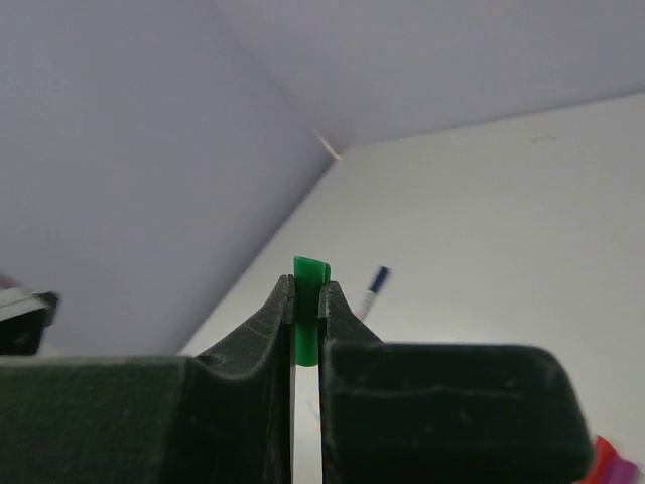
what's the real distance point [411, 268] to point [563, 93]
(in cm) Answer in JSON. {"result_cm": 33.2}
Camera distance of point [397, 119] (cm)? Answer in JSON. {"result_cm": 79.1}
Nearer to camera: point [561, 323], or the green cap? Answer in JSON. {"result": "green cap"}
